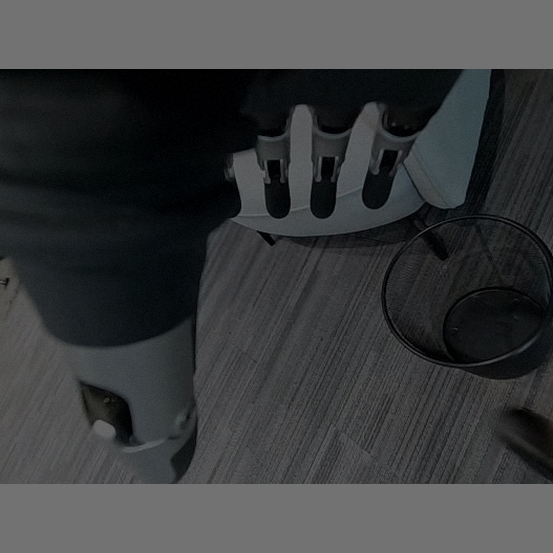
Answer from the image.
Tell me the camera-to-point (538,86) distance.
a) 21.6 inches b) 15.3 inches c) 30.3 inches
c
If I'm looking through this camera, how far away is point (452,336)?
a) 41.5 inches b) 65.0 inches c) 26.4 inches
c
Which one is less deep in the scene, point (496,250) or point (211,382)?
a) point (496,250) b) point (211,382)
a
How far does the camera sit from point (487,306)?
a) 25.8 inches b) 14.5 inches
a
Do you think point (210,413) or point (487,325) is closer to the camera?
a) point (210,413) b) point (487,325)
b
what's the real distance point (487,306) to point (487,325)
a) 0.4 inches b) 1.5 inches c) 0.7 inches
b
